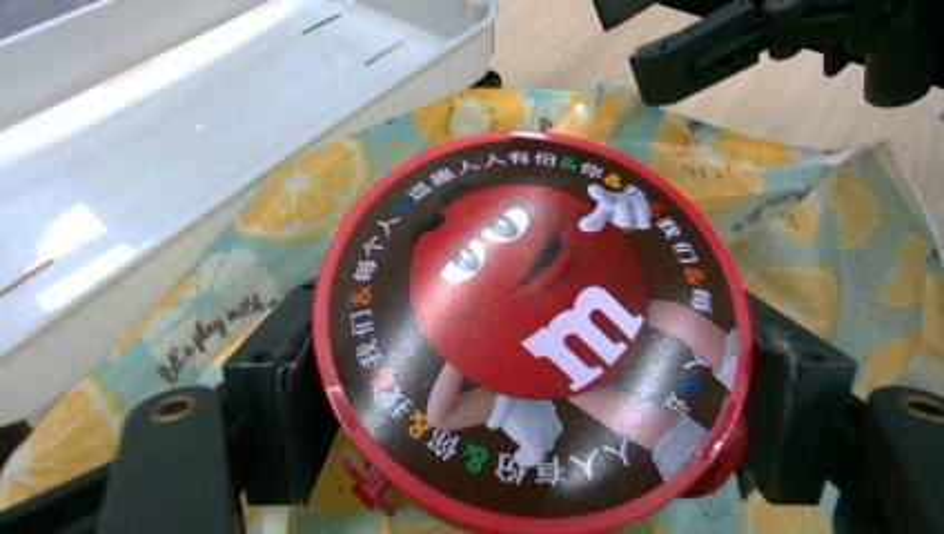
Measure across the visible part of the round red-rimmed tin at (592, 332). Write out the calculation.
Real size ≈ 6.5 cm
Endpoints: (315, 332), (749, 332)
Apparent size = 749 - 315 = 434 px
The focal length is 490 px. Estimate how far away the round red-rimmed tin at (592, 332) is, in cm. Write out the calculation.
Distance = focal length × real size / apparent size = 490 × 6.5 / 434 = 7.3 cm
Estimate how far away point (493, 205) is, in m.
0.084
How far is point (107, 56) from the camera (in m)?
0.309
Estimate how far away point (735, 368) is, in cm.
7.0
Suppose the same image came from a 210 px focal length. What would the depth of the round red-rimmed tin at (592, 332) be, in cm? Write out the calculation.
Distance = focal length × real size / apparent size = 210 × 6.5 / 434 = 3.1 cm
